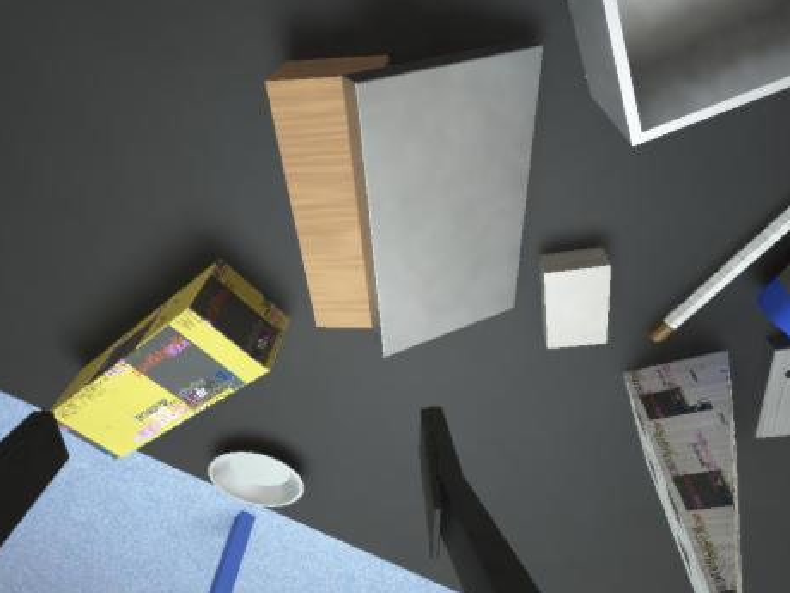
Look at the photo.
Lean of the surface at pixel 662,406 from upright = 0 deg
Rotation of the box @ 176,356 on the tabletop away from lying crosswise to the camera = 39 deg
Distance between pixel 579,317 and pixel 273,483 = 13 inches
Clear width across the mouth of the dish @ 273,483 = 3 inches
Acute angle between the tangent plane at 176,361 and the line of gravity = 90 deg
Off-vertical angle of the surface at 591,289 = 90 deg
